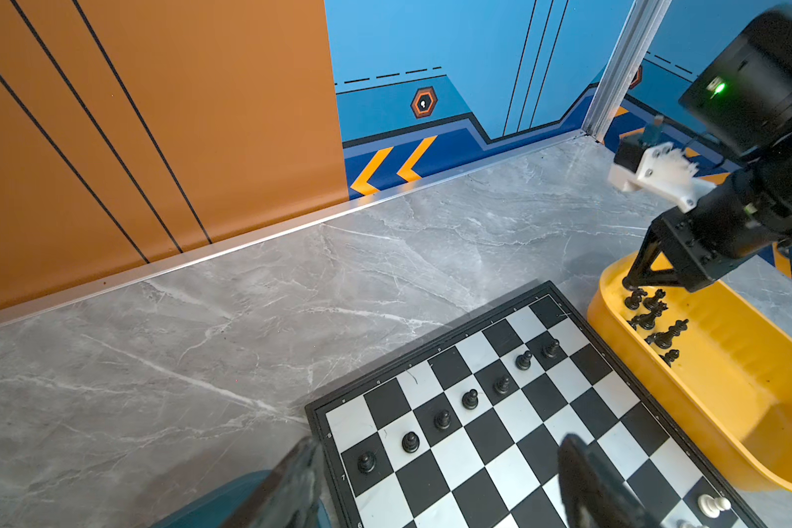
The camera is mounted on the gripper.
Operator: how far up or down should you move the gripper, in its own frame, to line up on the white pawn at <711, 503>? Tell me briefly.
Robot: It's 21.5 centimeters down.
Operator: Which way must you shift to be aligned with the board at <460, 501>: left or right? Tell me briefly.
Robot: Easy: right.
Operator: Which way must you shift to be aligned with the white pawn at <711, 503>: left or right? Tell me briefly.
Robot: Easy: right.
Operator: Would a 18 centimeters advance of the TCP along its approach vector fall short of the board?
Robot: Nope.
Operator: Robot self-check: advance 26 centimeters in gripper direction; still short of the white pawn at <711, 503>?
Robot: Nope.
